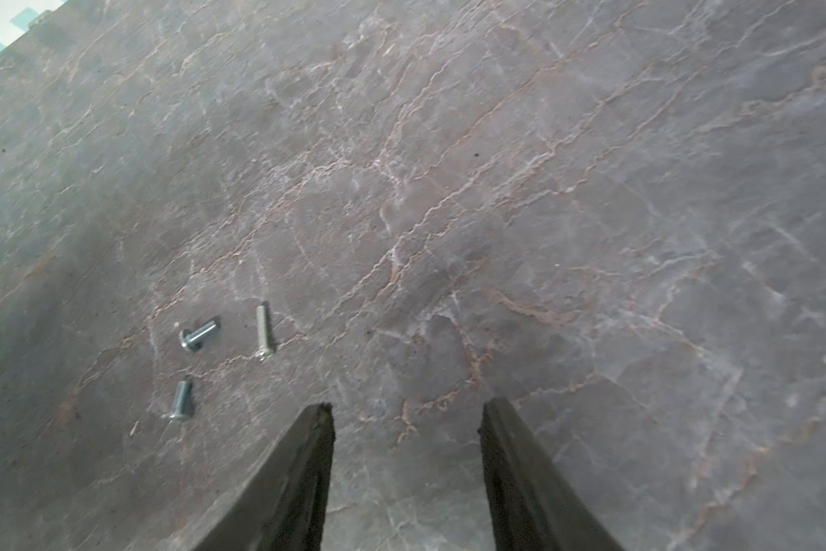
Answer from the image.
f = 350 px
1. Which way is the screw at pixel (184,387) from the fingertips, left or right, and how far in inches?
Lining my fingers up with the screw at pixel (184,387) takes a sideways move of 4.2 inches left.
2. What's the approach-axis offset to the screw at pixel (184,387) from the fingertips in inches?
The remaining forward travel before the fingers are even with the screw at pixel (184,387) is 2.2 inches.
